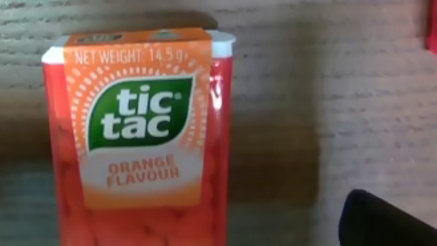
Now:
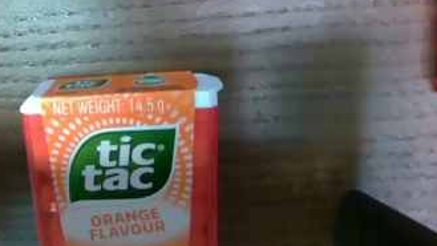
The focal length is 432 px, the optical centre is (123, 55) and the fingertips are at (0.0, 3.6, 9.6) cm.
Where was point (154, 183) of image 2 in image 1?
[170, 131]
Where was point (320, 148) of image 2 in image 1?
[319, 102]
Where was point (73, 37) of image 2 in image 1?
out of view
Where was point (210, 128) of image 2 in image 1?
[224, 78]
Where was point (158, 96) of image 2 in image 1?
[177, 46]
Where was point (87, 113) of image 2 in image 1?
[108, 63]
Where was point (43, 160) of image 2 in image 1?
[63, 109]
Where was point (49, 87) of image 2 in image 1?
[68, 40]
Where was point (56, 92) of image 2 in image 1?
[76, 43]
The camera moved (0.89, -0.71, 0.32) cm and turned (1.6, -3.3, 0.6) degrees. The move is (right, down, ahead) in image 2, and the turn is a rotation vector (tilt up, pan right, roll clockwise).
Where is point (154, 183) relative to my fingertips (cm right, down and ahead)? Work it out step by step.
In image 1: (170, 131)
Lens distortion: small
With the camera's turn undone = (170, 131) rotated by (-1.6, 3.3, -0.6) degrees = (197, 144)
Disparity in x = 197 - 154 = 43 px
Pixels from centre = 197 - 123 = 74 px
Depth = (focal length * move right - pixels from centre * move ahead) / disparity = (432 * 0.89 - 74 * 0.32) / 43 = (384.48 - 23.68) / 43 = 360.8 / 43 = 8.4 cm
Right of the camera = (x - centre x) * depth / focal length = (154 - 123) * 8.4 / 432 = 0.6 cm
Down from the camera = (y - centre y) * depth / focal length = (183 - 55) * 8.4 / 432 = 2.5 cm
From the fingertips = (right, down, depth) - fingertips = (0.6, 2.5, 8.4) - (0.0, 3.6, 9.6) = (0.6, -1.1, -1.2) cm
Between the fingers? maybe
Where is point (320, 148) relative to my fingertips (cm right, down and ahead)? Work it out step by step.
In image 1: (319, 102)
Lens distortion: small
With the camera's turn undone = (319, 102) rotated by (-1.6, 3.3, -0.6) degrees = (351, 114)
Disparity in y = 114 - 148 = -34 px
Pixels from centre = 114 - 55 = 59 px
Depth = (focal length * move down - pixels from centre * move ahead) / disparity = (432 * (-0.71) - 59 * 0.32) / (-34) = (-306.72 - 18.88) / (-34) = -325.6 / (-34) = 9.6 cm
Right of the camera = (x - centre x) * depth / focal length = (320 - 123) * 9.6 / 432 = 4.4 cm
Down from the camera = (y - centre y) * depth / focal length = (148 - 55) * 9.6 / 432 = 2.1 cm
From the fingertips = (right, down, depth) - fingertips = (4.4, 2.1, 9.6) - (0.0, 3.6, 9.6) = (4.4, -1.5, 0.0) cm
Between the fingers? maybe
